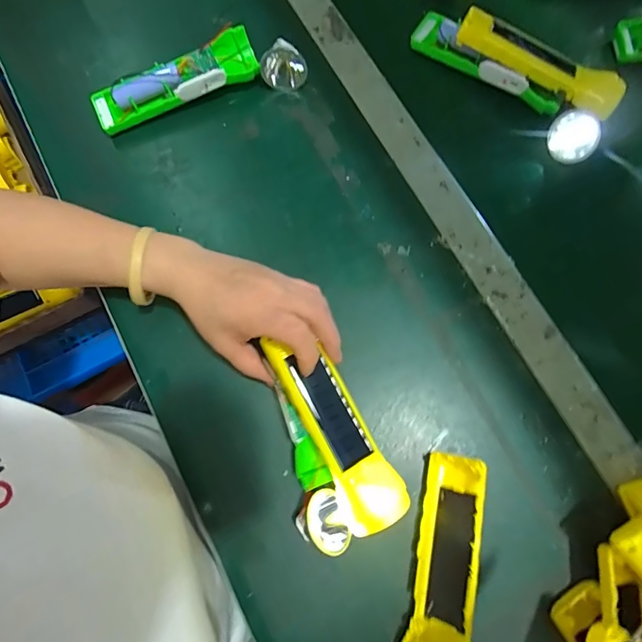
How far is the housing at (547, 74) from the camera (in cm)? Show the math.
Opposite edges: (461, 23), (620, 102)
True size: about 17.0 cm
Size in the image = sqrt((620 - 461)^2 + (102 - 23)^2) = 178 px
Focal length: about 420 px
Distance = focal length * true size / size in the image = 420 * 17.0 / 178 = 40.1 cm
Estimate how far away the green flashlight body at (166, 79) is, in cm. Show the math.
Opposite edges: (95, 112), (252, 49)
True size: about 16.6 cm
Size in the image = sqrt((252 - 95)^2 + (112 - 49)^2) = 169 px
Distance = focal length * true size / size in the image = 420 * 16.6 / 169 = 41.3 cm
